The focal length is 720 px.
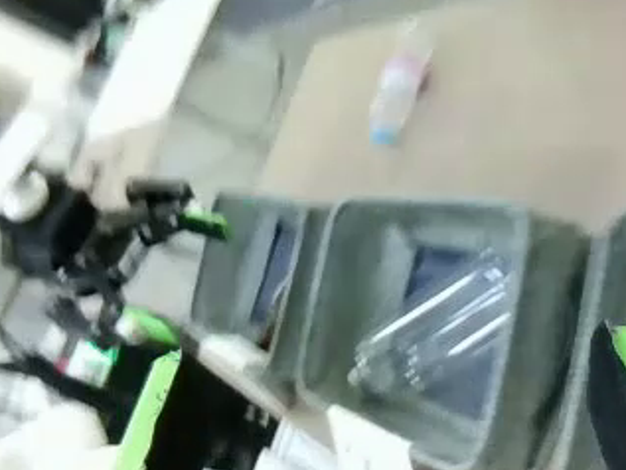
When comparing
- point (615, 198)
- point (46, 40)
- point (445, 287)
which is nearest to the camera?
point (615, 198)

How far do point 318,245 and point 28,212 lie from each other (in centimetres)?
37.6

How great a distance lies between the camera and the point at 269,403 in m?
0.911

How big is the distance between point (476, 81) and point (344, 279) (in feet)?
0.914

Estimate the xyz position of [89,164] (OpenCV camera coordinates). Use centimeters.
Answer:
(-84.8, -25.7, 264.3)

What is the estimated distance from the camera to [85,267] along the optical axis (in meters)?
0.548

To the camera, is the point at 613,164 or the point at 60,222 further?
the point at 613,164

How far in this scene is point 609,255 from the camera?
17.99 inches

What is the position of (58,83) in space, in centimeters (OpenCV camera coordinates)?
(-209.5, -120.2, 556.5)

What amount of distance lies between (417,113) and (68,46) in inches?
208.36

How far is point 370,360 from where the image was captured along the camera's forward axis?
76.9cm

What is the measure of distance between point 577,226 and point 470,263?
16.2 centimetres

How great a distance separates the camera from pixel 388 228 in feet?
2.577

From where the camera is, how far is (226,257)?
1086 mm

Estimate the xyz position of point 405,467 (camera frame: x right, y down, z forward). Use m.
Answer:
(0.077, 0.199, 0.594)

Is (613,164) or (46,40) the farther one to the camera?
(46,40)

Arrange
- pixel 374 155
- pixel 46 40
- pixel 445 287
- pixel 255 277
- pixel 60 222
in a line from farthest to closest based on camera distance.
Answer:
pixel 46 40, pixel 255 277, pixel 374 155, pixel 445 287, pixel 60 222

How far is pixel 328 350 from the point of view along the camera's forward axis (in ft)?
2.514

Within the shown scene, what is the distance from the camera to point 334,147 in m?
1.060

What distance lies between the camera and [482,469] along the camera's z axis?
526mm

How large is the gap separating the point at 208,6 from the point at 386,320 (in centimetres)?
158.8

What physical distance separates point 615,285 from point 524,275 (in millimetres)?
74

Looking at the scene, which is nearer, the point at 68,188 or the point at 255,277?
the point at 68,188
